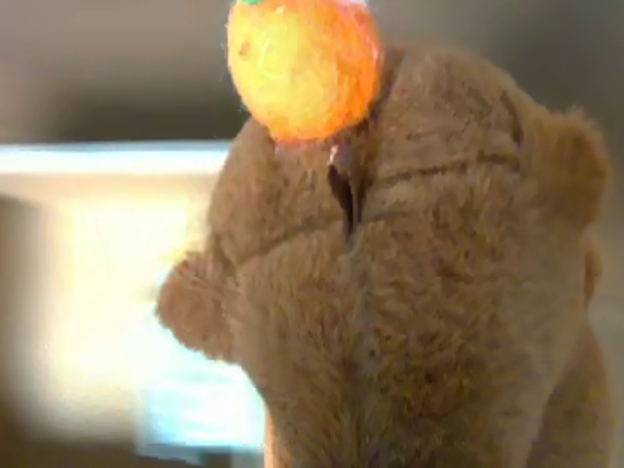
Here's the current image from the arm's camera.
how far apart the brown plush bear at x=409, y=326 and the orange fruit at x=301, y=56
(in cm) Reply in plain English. The Euclidean distance from the brown plush bear at x=409, y=326 to the orange fruit at x=301, y=56 measures 3.8 cm.
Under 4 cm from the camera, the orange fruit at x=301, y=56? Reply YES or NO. NO
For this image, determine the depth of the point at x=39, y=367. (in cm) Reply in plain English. The point at x=39, y=367 appears at a camera distance of 35.5 cm.
